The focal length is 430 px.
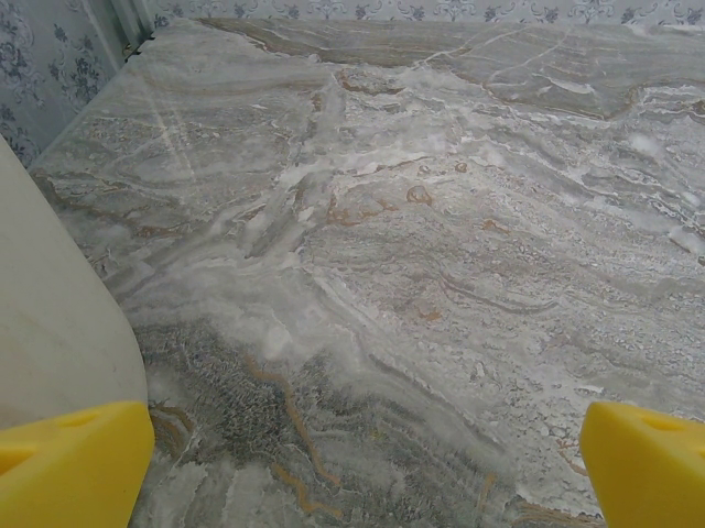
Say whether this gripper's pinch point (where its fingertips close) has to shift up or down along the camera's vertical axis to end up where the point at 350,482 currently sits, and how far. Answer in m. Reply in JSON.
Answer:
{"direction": "down", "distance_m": 0.039}

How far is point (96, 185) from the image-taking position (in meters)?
0.25

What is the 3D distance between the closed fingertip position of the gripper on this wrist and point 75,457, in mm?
53

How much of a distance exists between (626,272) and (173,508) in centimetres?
20.6

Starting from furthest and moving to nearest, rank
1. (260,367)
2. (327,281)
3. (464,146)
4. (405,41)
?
(405,41), (464,146), (327,281), (260,367)

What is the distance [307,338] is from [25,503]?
0.401 ft

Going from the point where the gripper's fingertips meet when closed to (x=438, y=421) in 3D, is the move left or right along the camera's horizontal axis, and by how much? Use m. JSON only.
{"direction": "right", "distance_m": 0.028}

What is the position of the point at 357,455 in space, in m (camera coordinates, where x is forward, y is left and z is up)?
(0.151, 0.000, -0.067)

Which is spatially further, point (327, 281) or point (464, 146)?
point (464, 146)

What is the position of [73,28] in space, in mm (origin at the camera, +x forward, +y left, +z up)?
(374, 249, 207)

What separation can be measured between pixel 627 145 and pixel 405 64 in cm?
16.3

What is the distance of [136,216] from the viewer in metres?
0.23

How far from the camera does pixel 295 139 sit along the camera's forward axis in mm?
270

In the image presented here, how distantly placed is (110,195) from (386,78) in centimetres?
19.9

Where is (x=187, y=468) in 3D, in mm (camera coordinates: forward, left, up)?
(150, 60, -71)

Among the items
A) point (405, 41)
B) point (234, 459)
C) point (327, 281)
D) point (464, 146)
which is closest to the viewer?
point (234, 459)

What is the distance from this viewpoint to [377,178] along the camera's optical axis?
24.3 cm

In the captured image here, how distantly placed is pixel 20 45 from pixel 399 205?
0.33 metres

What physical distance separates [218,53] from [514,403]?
0.34m

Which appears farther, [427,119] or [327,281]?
[427,119]

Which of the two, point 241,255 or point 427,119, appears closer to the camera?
point 241,255

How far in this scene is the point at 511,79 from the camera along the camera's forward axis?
11.96 inches

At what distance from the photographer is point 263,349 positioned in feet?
0.59

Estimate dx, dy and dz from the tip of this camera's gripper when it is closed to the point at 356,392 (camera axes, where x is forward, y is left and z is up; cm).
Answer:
(7.3, 0.2, -1.4)

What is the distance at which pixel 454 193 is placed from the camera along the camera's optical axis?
9.16 inches

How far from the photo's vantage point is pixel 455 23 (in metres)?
0.36

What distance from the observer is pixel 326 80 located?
1.025ft
